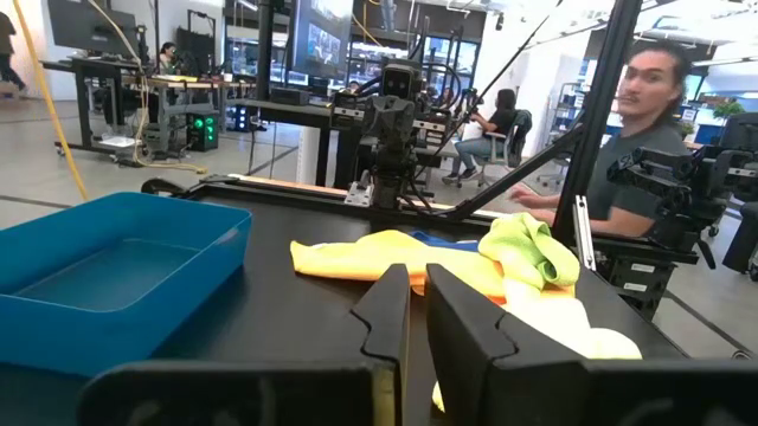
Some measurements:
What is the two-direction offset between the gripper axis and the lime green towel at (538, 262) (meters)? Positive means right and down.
[0.193, 0.170]
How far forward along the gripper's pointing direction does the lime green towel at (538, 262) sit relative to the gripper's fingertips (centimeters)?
35.5
